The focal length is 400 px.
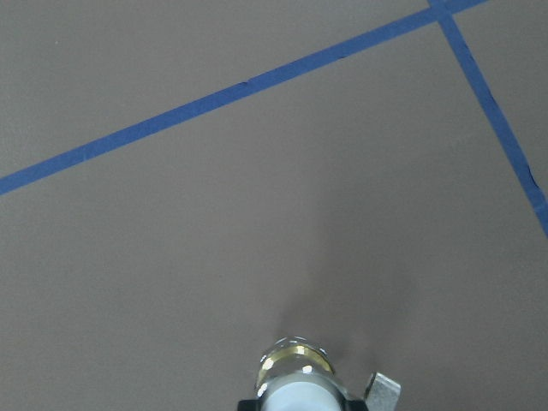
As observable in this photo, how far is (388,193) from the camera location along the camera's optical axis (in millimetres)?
243

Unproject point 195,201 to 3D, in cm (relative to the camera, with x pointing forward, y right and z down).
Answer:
(24.5, -4.8, -0.3)

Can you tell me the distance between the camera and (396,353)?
9.17 inches

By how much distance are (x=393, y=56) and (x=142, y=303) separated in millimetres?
219

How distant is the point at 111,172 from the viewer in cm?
24.8

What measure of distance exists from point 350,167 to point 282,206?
0.158 ft

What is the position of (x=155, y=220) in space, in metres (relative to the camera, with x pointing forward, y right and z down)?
(0.244, -0.073, 0.008)

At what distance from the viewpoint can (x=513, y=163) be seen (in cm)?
24.3

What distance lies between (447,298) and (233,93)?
180 mm

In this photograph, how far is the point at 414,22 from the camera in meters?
0.25

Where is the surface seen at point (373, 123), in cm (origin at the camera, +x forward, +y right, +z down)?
(24.7, 6.2, -5.2)

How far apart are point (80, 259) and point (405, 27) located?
9.83 inches

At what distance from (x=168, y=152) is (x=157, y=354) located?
0.12 metres

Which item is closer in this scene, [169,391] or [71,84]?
[169,391]

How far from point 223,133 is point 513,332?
0.691 ft

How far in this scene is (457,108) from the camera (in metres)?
0.25

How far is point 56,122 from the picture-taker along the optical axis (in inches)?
9.91

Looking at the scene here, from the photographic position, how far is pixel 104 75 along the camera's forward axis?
0.834ft

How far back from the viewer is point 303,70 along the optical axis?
0.826 ft

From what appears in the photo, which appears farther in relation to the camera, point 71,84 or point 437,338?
point 71,84
